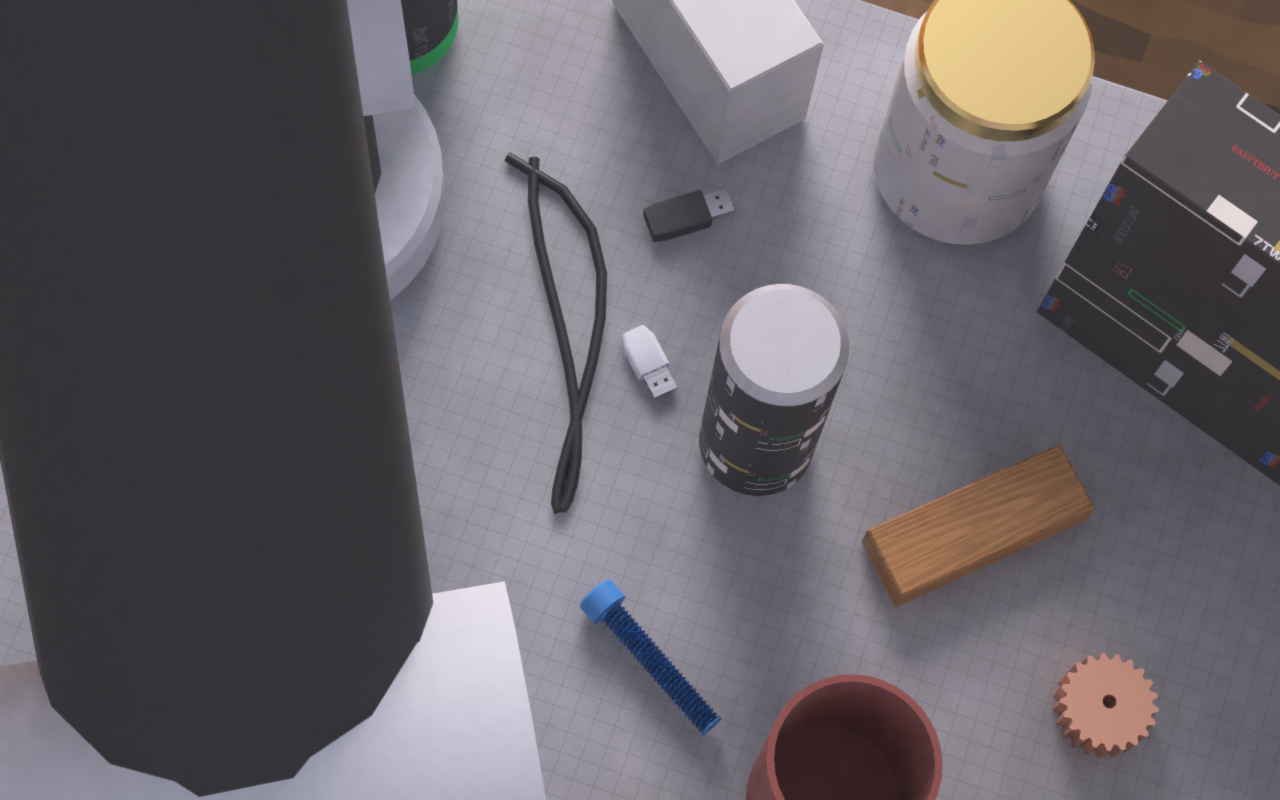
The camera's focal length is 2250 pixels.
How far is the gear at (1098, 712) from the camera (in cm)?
101.2
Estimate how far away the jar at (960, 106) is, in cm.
98.4
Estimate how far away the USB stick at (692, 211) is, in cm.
108.6
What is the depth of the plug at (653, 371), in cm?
106.2
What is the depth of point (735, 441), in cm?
96.6
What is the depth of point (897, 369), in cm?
105.4
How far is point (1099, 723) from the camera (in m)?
0.984
